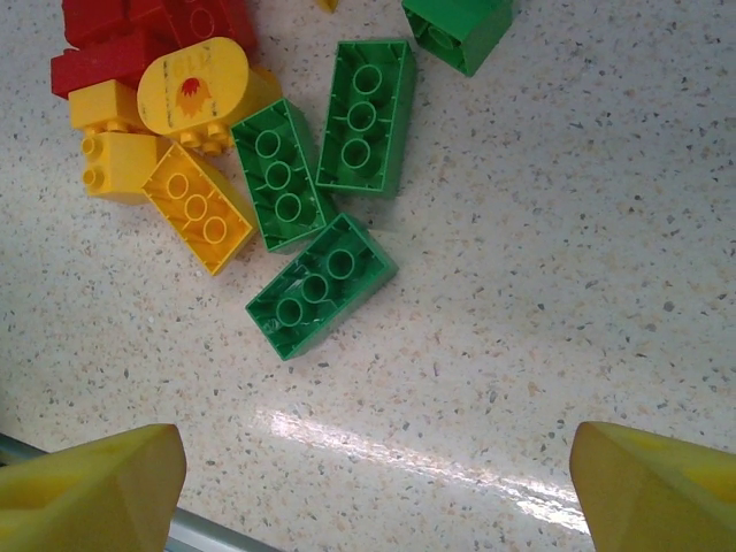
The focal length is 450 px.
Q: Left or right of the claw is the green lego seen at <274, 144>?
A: Left
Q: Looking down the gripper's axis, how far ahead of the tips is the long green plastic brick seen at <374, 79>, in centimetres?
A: 15 centimetres
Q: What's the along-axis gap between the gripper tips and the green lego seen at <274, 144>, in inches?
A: 6 inches
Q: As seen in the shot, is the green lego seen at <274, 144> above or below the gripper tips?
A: Above
